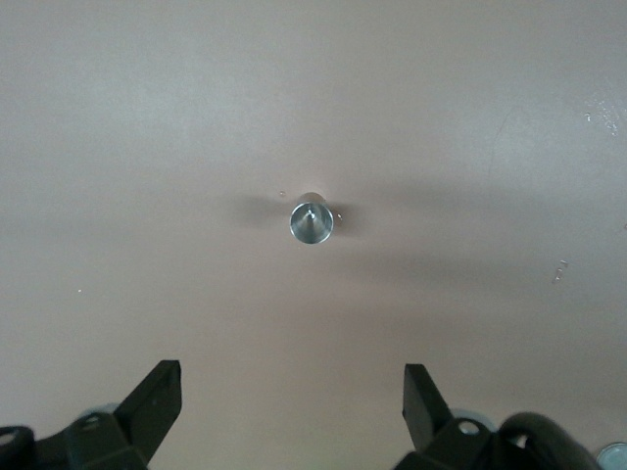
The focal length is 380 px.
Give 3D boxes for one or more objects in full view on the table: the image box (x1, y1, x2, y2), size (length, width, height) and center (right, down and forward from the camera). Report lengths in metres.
silver metal cylinder: [290, 193, 334, 244], [0.047, 0.046, 0.113], [-0.003, -0.025, 0.481] m

